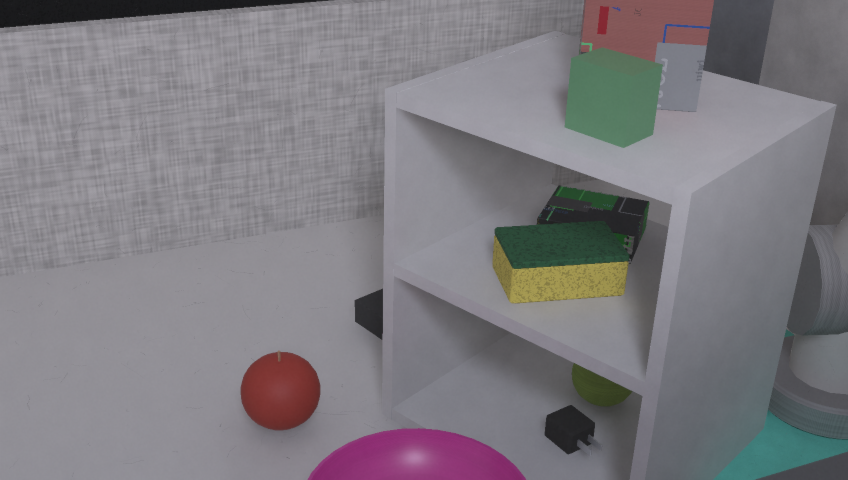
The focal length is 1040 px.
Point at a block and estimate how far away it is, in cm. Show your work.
Pixel: (613, 96)
Opposite edges: (606, 141), (618, 52)
Apparent size = sqrt((618 - 606)^2 + (141 - 52)^2) = 90 px
Physical size: about 6.6 cm
Depth = focal length * physical size / apparent size = 1040 * 6.6 / 90 = 76.3 cm
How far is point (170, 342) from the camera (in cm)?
109.7
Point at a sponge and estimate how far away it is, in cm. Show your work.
Pixel: (559, 261)
Opposite edges: (492, 266), (628, 257)
Apparent size = sqrt((628 - 492)^2 + (266 - 257)^2) = 136 px
Physical size: about 11.4 cm
Depth = focal length * physical size / apparent size = 1040 * 11.4 / 136 = 87.2 cm
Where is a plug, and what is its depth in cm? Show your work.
Pixel: (571, 430)
Opposite edges: (561, 448), (587, 417)
Apparent size = sqrt((587 - 561)^2 + (448 - 417)^2) = 40 px
Physical size: about 3.6 cm
Depth = focal length * physical size / apparent size = 1040 * 3.6 / 40 = 93.6 cm
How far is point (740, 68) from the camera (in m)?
3.83
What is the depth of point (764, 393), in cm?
95.5
